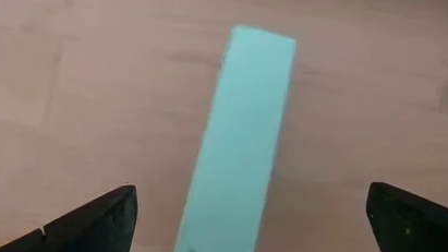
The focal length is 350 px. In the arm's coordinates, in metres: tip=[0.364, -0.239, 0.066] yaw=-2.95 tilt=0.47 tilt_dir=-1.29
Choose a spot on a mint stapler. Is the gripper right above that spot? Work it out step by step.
Mint stapler: pixel (232, 167)
Going straight down, the gripper lands at: (249, 195)
Gap right in the picture: about -0.006 m
Gap up in the picture: about 0.009 m
Picture right, in the arm's axes = (cos(yaw), sin(yaw)) = (cos(-2.95), sin(-2.95)) = (-0.982, -0.190)
Picture up, in the arm's axes = (-sin(yaw), cos(yaw)) = (0.190, -0.982)
Move = gap right * picture right + gap up * picture up = -0.006 * (-0.982, -0.190) + 0.009 * (0.190, -0.982) = (0.008, -0.008) m
Goal = tip + move = (0.364, -0.239) + (0.008, -0.008) = (0.372, -0.247) m
Length of the move = sqrt(0.008^2 + (-0.008)^2) = 0.011 m
Lined up (within 0.02 m)? 0.011 < 0.02, so yes
